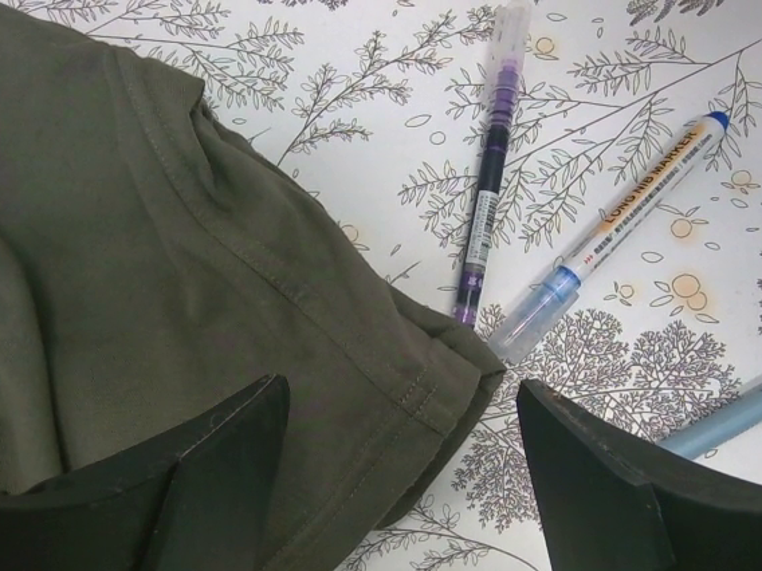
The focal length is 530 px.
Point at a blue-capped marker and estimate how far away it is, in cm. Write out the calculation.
Position in the image: (543, 307)
Opposite edges: (498, 356), (725, 114)
Span in pixels = √((725 - 498)² + (356 - 114)²) = 332 px
Actual span ≈ 13.4 cm
Depth = focal length · actual span / span in pixels = 530 · 13.4 / 332 = 21.4 cm
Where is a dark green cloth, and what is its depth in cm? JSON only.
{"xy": [165, 271], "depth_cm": 18.7}
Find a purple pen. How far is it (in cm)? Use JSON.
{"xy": [463, 314], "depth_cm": 20.5}
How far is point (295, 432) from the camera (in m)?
0.177
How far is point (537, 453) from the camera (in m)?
0.129
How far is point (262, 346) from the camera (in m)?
0.183
